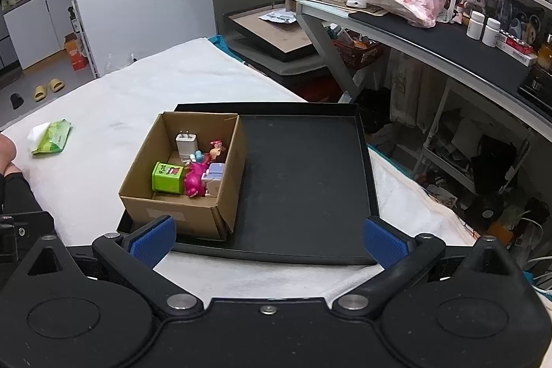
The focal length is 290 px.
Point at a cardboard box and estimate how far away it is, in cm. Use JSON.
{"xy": [204, 216], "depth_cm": 37.4}
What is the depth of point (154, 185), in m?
0.464
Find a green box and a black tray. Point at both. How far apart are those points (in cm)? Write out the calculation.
Green box: at (167, 176), depth ≈ 46.1 cm
Black tray: at (306, 199), depth ≈ 48.4 cm
Offset across the image ≈ 23.5 cm
Depth offset = 48.4 − 46.1 = 2.3 cm
Straight-line distance = √(offset across the image² + depth offset²) = √(23.5² + 2.3²) = 23.6 cm
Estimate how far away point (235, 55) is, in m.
1.009
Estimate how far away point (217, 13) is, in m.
1.053
